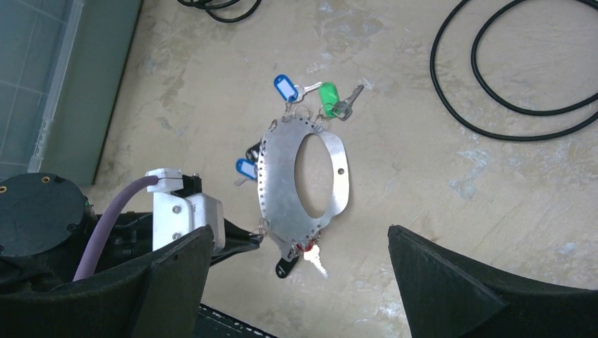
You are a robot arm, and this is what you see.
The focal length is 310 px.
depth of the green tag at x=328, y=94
Roughly 41.3 centimeters
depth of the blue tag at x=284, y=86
Roughly 43.7 centimeters
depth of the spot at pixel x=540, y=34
Roughly 33.5 centimeters
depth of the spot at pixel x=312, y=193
Roughly 41.2 centimeters
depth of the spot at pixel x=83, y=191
Roughly 57.3 centimeters
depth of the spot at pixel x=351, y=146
Roughly 39.9 centimeters
